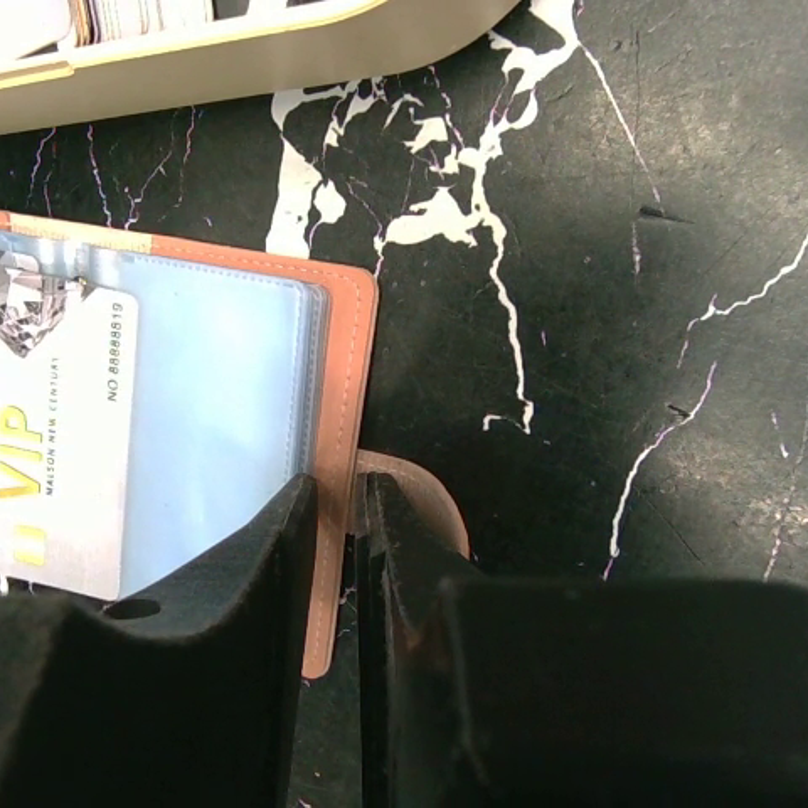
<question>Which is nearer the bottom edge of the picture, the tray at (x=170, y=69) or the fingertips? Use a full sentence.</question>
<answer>The fingertips are closer to the bottom edge than the tray at (x=170, y=69).</answer>
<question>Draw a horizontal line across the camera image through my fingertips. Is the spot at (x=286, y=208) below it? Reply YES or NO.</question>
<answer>NO.</answer>
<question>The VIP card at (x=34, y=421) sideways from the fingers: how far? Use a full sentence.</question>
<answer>Compared with the fingertips, the VIP card at (x=34, y=421) sits off to the side by 0.079 m left.</answer>
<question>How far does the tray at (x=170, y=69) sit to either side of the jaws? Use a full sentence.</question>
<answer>The off-center distance of the tray at (x=170, y=69) from the gripper centerline is 0.025 m left.</answer>
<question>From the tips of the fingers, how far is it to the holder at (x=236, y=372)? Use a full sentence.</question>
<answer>Distance from the claw tips to the holder at (x=236, y=372) is estimated at 0.033 m.</answer>
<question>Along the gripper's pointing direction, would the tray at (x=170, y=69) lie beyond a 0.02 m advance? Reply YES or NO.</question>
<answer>YES</answer>
